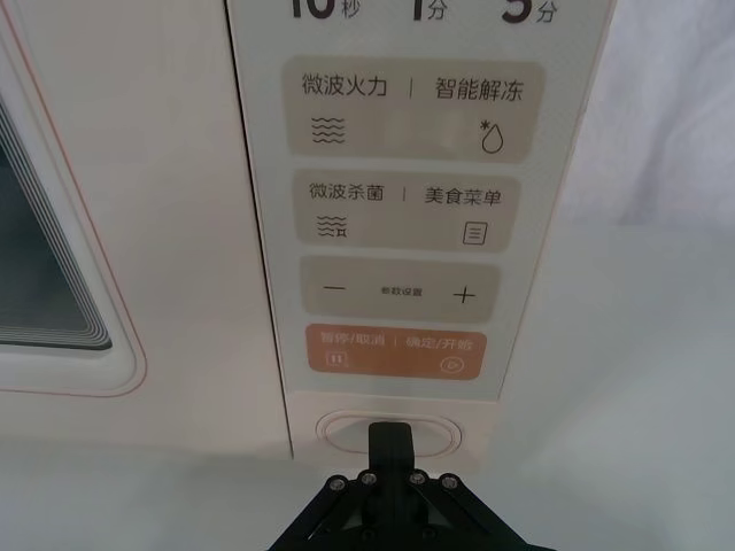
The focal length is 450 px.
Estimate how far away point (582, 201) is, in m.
0.47
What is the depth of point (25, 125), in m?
0.11
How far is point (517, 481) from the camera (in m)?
0.21
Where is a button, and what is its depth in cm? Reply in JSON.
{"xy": [348, 287], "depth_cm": 13.5}
